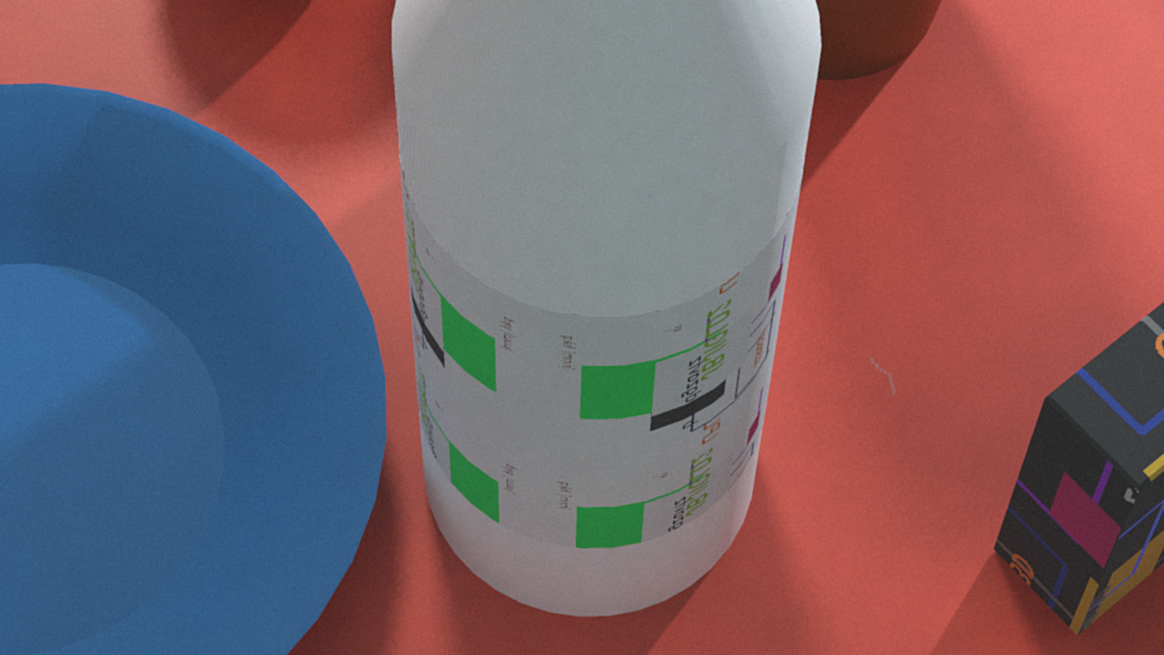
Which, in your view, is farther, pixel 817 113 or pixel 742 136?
pixel 817 113

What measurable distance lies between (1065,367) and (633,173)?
9.06 inches

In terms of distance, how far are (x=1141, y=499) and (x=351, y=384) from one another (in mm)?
180

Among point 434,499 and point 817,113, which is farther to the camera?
point 817,113

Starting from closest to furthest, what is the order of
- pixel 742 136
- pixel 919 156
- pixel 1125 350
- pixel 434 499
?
pixel 742 136, pixel 1125 350, pixel 434 499, pixel 919 156

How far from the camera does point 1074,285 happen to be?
753 mm

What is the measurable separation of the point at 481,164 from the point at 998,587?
0.727ft

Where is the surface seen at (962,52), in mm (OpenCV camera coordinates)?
(93, -67, 781)

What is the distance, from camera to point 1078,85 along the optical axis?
2.550 feet

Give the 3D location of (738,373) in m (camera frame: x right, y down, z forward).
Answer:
(0.031, 0.009, 0.629)

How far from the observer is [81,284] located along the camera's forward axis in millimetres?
745

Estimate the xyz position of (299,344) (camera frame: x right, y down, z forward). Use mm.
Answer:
(-64, 4, 727)

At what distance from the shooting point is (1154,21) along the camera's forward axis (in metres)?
0.786

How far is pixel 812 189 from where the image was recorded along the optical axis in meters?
0.763

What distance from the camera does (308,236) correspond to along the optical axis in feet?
2.397

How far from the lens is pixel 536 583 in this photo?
27.62 inches

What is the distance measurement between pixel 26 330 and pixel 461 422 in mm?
139

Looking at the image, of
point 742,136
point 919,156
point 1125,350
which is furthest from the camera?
point 919,156

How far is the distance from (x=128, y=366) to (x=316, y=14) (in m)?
0.106

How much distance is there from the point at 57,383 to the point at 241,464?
48 mm

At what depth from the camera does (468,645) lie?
0.711m

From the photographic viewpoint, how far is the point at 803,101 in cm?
55.7
